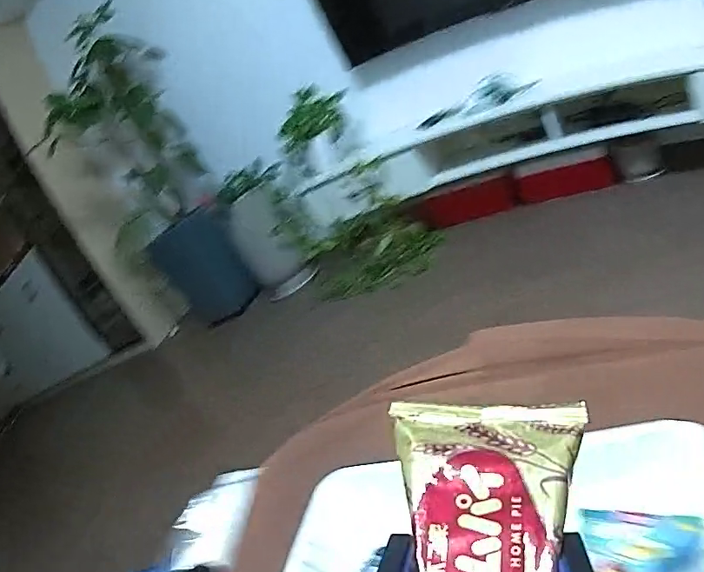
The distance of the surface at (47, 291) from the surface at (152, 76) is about 161.3 centimetres.
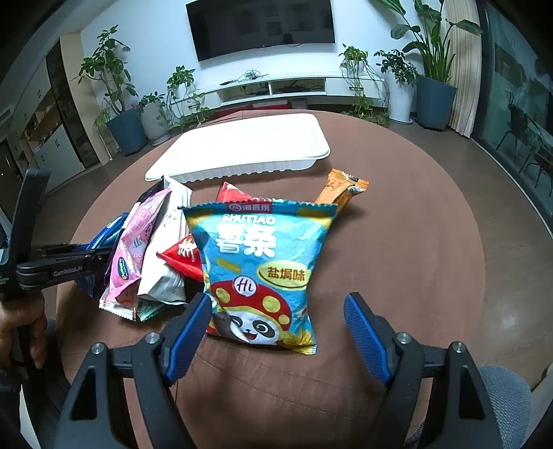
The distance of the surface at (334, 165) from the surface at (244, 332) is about 25.1 centimetres.
